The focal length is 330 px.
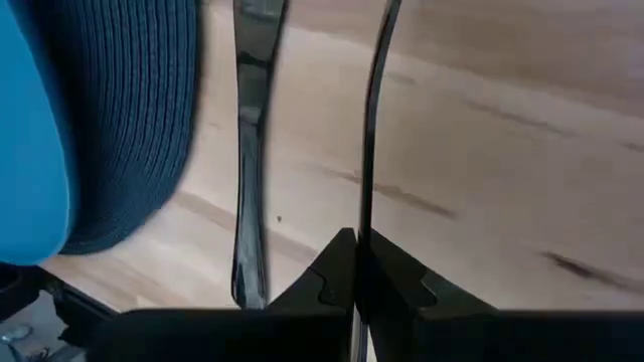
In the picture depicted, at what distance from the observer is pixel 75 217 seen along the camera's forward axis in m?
0.176

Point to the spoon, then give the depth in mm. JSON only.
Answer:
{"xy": [370, 120], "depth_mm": 113}

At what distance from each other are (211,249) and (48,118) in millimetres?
109

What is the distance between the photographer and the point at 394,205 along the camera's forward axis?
12.3 cm

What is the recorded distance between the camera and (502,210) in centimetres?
10.9

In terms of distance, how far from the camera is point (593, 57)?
84mm

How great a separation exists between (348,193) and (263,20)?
0.070 metres

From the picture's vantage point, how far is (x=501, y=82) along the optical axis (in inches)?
3.69

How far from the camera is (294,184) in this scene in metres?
0.137

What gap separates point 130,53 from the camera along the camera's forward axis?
0.449ft

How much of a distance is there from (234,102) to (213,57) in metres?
0.018

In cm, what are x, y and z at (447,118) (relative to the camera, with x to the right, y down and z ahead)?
(3.9, -2.1, 10.3)

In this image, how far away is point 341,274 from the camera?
71mm

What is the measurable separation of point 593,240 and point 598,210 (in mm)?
11

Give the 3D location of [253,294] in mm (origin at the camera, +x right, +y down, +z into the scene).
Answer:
(-38, 59, 173)

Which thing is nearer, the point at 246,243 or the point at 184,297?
the point at 246,243

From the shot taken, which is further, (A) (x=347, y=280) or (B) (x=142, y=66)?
(B) (x=142, y=66)

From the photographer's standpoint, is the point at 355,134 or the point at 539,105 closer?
the point at 539,105
